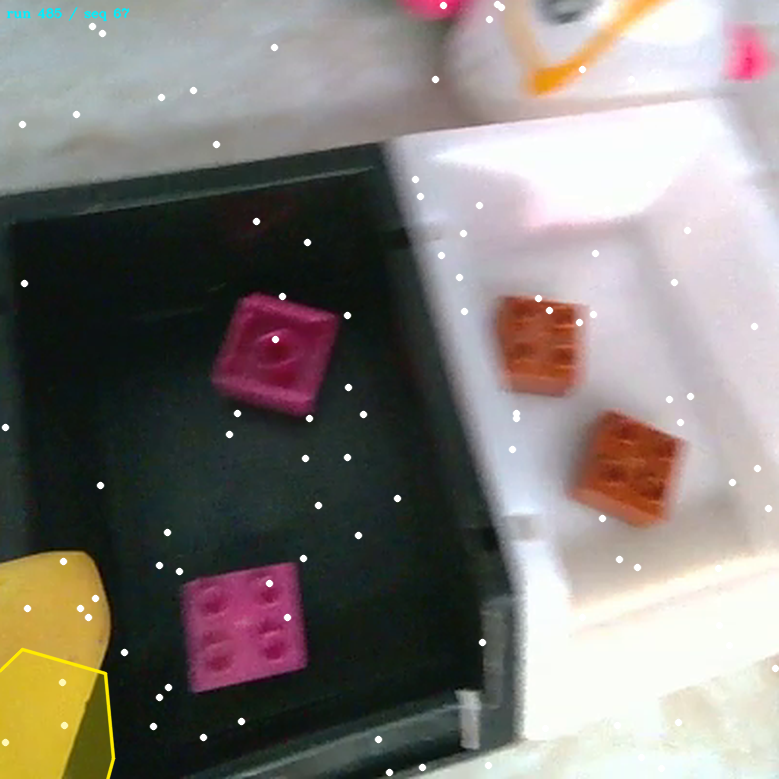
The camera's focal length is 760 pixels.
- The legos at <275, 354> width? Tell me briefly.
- The breadth of the legos at <275, 354> is about 35 millimeters.
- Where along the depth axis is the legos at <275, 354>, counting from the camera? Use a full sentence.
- As far as I can tell, the legos at <275, 354> is 264 millimeters from the camera.
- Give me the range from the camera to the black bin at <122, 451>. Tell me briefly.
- The black bin at <122, 451> sits 259 millimeters from the camera.
